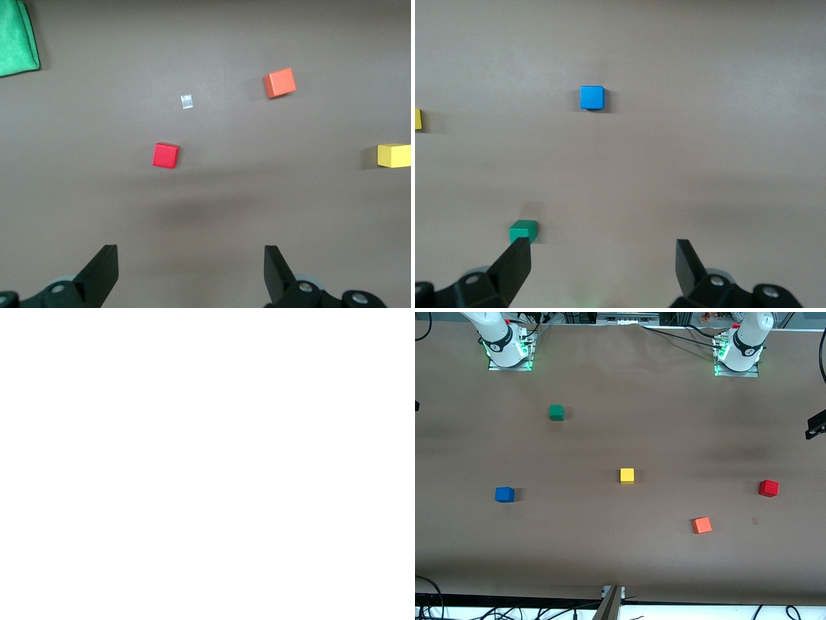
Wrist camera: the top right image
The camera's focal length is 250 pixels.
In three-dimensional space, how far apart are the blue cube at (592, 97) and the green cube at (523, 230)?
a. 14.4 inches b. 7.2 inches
a
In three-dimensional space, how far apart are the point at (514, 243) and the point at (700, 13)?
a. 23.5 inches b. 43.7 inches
a
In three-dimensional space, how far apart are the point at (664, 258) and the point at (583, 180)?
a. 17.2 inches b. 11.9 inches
b
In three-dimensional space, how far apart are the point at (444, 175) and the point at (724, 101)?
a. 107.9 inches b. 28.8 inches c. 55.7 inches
b
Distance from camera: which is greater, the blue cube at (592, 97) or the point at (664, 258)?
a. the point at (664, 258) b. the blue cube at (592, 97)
a
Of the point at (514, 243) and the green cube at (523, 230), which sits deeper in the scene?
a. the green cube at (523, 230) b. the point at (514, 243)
a
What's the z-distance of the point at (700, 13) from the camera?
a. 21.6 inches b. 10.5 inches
a
